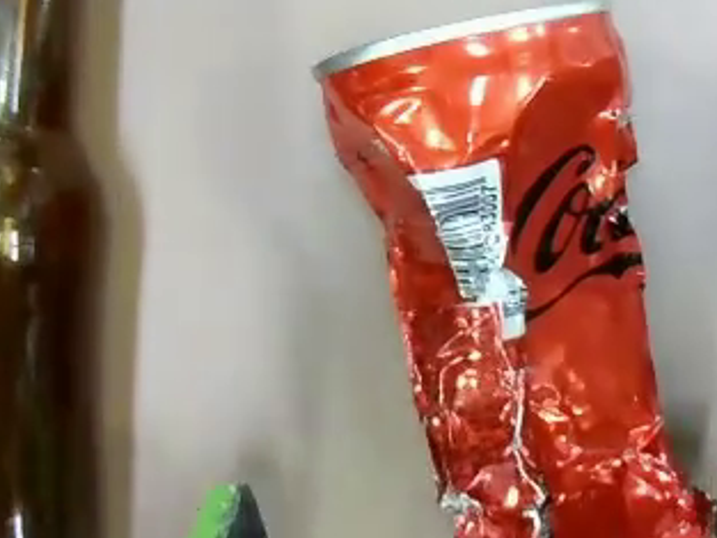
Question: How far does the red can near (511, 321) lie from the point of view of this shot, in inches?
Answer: Its depth is about 5.0 in.

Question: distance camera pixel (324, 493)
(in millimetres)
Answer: Its depth is about 181 mm.

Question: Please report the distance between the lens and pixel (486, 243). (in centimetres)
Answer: 12.1 cm or so.

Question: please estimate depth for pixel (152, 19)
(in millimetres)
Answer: Pixel (152, 19) sits about 167 mm away.

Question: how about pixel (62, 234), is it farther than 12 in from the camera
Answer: No

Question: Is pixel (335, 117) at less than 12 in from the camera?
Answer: Yes

